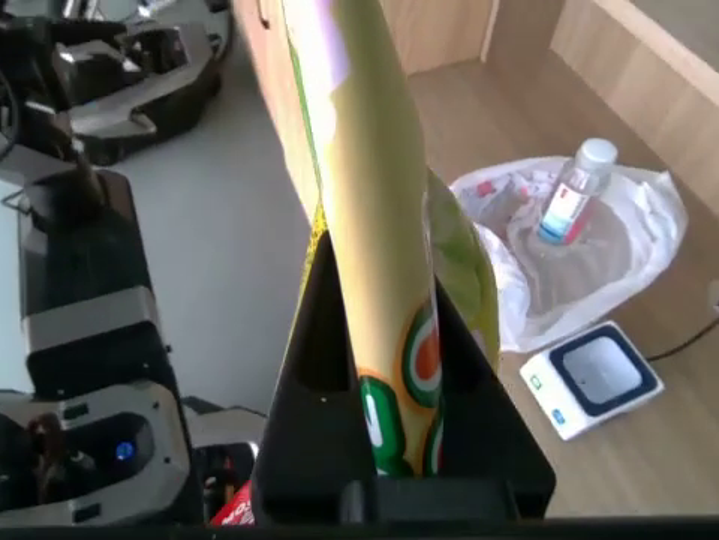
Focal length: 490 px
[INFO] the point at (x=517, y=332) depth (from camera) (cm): 60.2
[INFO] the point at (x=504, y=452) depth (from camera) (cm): 7.3
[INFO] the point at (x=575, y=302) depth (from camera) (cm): 63.0
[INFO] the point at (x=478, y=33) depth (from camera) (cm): 89.4
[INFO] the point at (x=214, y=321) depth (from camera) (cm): 146.2
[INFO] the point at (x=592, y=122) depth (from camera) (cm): 86.9
